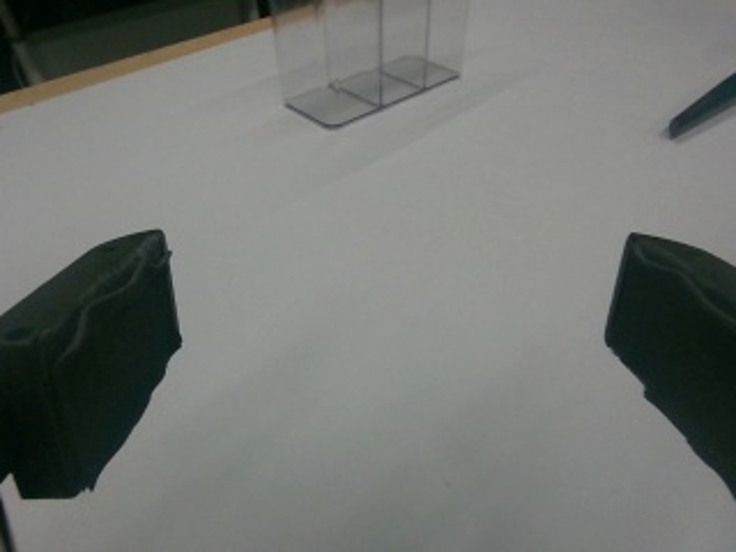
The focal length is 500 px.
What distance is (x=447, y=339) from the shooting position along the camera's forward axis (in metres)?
0.192

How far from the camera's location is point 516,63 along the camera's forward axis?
15.67 inches

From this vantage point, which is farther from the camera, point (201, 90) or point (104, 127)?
point (201, 90)

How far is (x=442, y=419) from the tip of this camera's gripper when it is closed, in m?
0.071

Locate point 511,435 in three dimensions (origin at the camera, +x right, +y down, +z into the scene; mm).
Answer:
(47, 52, 163)

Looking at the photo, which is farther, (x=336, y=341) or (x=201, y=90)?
(x=201, y=90)

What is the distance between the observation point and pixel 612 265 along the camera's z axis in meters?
0.221

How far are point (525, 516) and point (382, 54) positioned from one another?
27.2 cm

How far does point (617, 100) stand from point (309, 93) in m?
0.211

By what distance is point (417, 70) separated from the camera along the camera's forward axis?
1.121 ft

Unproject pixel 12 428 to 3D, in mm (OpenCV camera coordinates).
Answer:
(-45, 19, 62)

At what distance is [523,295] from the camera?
209mm

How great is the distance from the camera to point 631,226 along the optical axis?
24.1 cm

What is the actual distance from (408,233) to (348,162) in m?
0.075

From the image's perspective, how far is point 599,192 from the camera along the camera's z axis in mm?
263

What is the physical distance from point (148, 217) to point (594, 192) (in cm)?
23.3

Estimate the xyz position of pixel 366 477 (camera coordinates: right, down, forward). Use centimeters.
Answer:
(0.0, 6.2, 15.4)

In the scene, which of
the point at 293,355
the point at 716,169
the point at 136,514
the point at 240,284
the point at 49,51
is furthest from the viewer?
the point at 49,51

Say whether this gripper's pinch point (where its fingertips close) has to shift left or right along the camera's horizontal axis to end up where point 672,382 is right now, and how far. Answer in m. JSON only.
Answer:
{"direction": "right", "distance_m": 0.041}

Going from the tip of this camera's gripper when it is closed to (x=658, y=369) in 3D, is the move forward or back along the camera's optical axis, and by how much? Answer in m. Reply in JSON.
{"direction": "back", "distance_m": 0.030}

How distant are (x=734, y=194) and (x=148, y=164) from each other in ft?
1.062

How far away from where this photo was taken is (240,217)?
252 millimetres

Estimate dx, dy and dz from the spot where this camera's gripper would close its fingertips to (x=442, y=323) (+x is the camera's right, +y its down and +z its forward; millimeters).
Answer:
(21, 12, 85)

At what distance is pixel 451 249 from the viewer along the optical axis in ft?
0.758

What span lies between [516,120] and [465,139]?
0.142 feet

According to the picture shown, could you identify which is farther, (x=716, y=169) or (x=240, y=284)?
(x=716, y=169)

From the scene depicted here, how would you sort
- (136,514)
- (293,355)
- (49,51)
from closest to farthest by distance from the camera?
(136,514) < (293,355) < (49,51)
